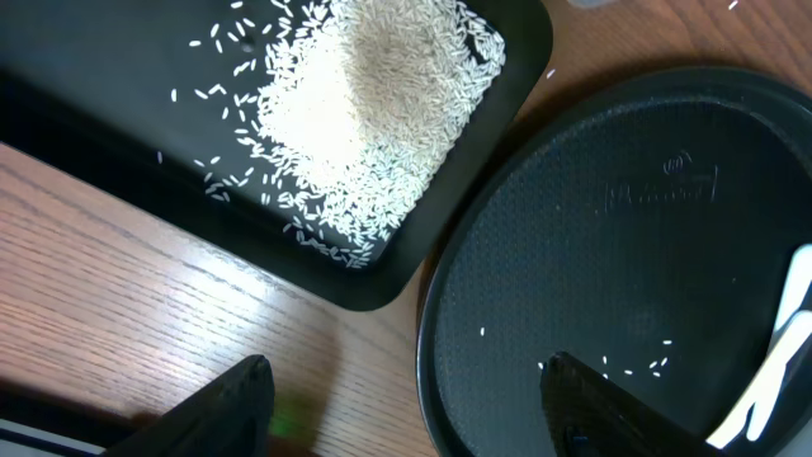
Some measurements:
Checking alignment with the black rectangular tray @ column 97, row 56: does the arm go left or right?
Answer: Left
State the up/down offset of the black rectangular tray from the gripper's pointing line in the gripper frame. No need to be exact. Say it as you would aloud.
Answer: Up by six centimetres
